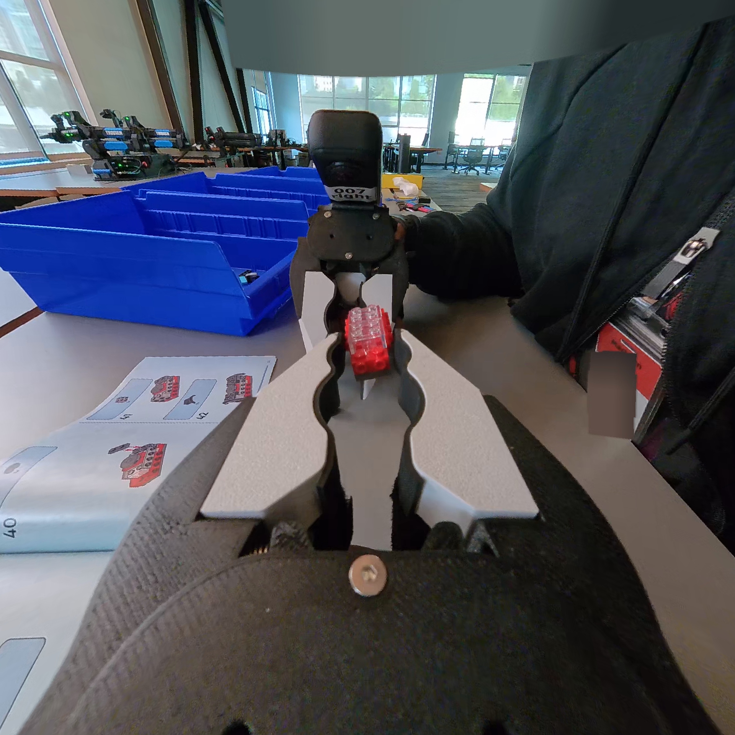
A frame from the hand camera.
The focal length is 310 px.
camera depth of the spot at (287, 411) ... 89 millimeters.
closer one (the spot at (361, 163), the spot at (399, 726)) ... The spot at (399, 726).
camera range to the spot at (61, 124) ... 1714 millimeters.
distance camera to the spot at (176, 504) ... 65 millimeters.
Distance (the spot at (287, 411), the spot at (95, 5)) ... 5576 millimeters.
